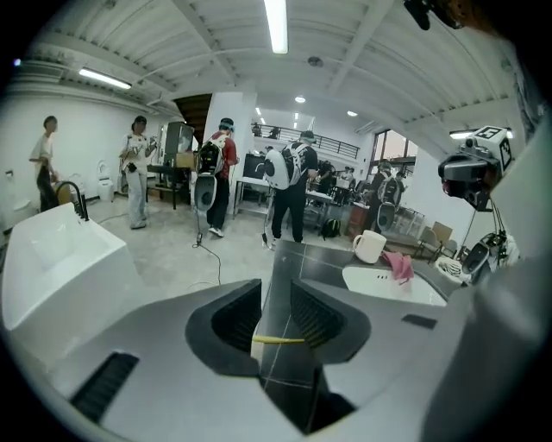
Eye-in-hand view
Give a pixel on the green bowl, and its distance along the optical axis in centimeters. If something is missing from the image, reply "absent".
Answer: absent
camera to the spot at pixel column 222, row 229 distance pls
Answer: 199 centimetres
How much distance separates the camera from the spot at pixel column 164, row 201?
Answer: 250 centimetres
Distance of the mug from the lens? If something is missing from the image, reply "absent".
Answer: 38 centimetres
